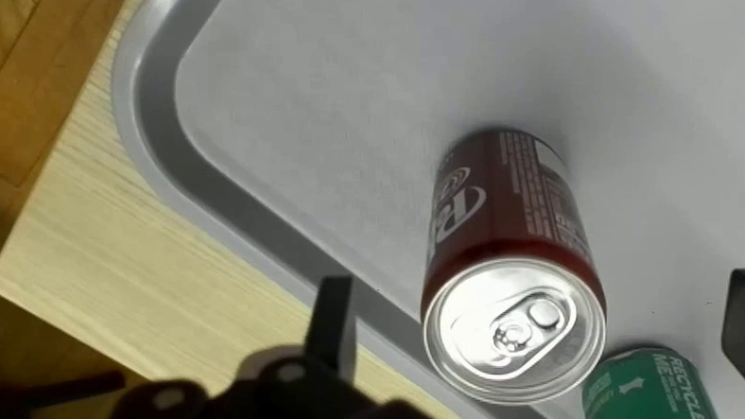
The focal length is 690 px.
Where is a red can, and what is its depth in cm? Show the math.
Location: (514, 230)
Endpoints: (426, 266), (595, 266)
Span in pixels = 595 − 426 = 169 px
Real span ≈ 5.1 cm
Distance = focal length × real span / span in pixels = 690 × 5.1 / 169 = 20.8 cm
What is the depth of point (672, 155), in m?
0.285
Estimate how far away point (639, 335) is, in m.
0.328
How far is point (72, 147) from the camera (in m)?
0.309
